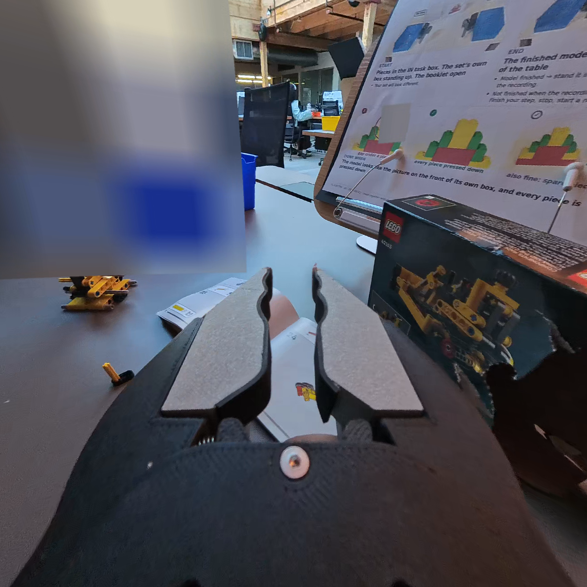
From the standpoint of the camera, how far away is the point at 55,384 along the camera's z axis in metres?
0.201

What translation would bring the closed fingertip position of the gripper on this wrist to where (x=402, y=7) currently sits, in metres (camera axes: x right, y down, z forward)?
(0.125, -0.315, 0.130)

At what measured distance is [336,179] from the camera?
33.5cm

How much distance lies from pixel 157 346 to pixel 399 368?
8.93 inches

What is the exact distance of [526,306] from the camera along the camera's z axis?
11.5 centimetres

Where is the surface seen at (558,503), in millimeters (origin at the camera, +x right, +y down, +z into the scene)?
(150, 119, 140)

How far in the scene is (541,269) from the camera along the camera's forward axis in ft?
0.358

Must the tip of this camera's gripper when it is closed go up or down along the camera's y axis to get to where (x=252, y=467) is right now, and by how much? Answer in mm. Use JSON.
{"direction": "down", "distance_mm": 49}

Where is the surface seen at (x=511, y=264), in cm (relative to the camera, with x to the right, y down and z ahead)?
(10.4, -1.4, 11.8)

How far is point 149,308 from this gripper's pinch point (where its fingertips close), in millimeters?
206

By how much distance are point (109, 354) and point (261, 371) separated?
22.3 cm

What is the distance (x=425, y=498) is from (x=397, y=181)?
30.4 cm

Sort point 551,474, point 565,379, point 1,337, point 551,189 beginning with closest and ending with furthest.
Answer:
point 565,379, point 551,474, point 551,189, point 1,337

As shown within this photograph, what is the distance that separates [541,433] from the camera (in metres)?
0.140

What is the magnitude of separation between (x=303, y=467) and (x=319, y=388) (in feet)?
0.092

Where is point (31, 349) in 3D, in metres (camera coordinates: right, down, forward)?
(-0.245, 0.052, 0.230)

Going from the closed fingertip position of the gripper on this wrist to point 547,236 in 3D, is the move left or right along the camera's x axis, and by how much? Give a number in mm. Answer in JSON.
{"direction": "right", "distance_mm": 134}

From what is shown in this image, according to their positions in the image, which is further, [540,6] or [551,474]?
[540,6]

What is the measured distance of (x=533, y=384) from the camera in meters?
0.124

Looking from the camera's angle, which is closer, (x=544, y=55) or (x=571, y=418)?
(x=571, y=418)

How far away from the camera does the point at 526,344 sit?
0.115 meters

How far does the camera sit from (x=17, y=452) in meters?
0.161

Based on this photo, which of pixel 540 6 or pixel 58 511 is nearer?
pixel 58 511

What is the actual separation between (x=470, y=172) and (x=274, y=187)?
21.91 inches

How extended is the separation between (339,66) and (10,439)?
93.73 inches

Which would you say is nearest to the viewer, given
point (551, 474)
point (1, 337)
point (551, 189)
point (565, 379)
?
point (565, 379)

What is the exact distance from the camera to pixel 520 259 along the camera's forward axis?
11.6 centimetres
